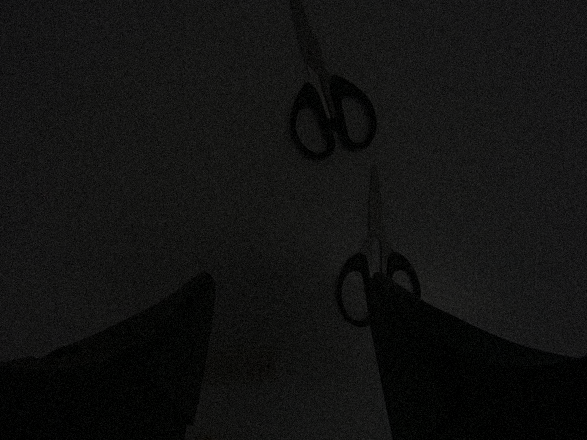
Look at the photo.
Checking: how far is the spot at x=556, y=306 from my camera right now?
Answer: 26.0 cm
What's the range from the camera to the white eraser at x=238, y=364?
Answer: 25.4 cm
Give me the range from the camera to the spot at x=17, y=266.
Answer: 28.1 cm
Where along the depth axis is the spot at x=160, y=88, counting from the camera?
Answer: 29.5 cm
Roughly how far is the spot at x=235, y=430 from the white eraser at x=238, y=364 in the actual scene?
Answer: 4.9 cm
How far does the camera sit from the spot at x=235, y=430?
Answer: 25.8 cm
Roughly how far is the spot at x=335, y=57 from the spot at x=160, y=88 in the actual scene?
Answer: 14.0 cm
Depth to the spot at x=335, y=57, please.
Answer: 29.2 cm
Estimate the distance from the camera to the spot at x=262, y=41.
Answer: 29.6 cm
